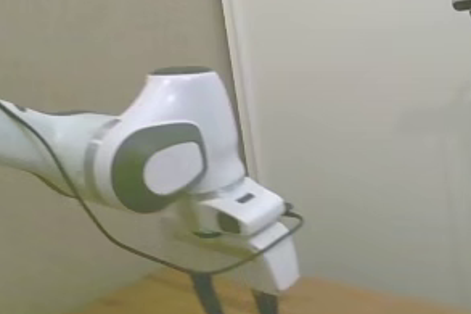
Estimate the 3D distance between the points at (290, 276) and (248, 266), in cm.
5.0
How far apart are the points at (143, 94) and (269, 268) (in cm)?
22.7
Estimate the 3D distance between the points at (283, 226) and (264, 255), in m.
0.042
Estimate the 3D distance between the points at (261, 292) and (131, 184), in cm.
21.7
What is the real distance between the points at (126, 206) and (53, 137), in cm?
12.2
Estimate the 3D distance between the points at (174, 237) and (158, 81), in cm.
22.2
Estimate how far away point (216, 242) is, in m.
0.741
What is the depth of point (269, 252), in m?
0.680
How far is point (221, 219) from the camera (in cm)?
68.6
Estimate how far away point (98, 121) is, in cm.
65.1
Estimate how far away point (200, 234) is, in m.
0.727
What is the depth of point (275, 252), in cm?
68.7
